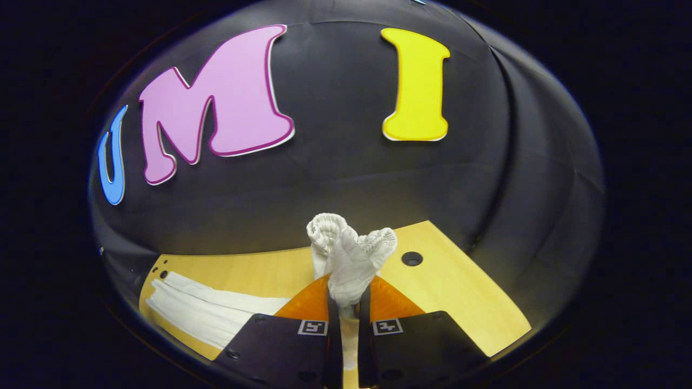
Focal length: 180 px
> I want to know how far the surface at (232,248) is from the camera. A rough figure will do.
40 centimeters.
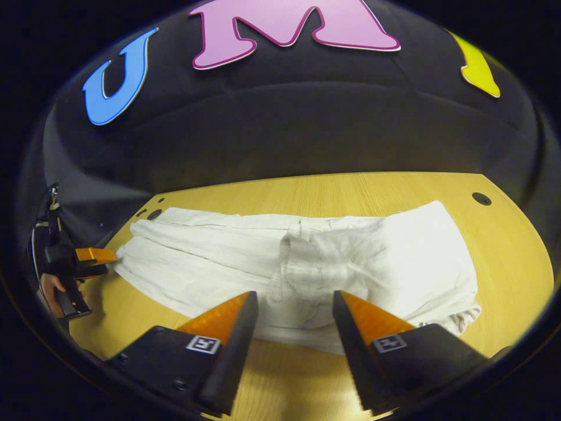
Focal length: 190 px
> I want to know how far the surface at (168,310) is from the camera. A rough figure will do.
20 centimeters.
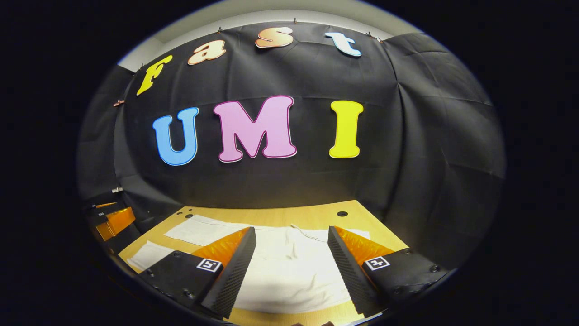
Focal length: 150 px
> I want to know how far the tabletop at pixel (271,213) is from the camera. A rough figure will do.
73 centimeters.
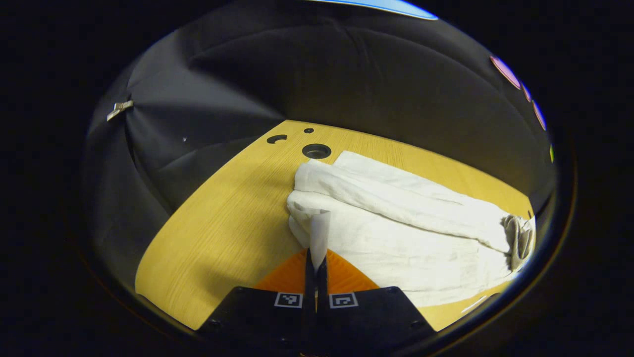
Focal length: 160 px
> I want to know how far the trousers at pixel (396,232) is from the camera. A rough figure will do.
17 centimeters.
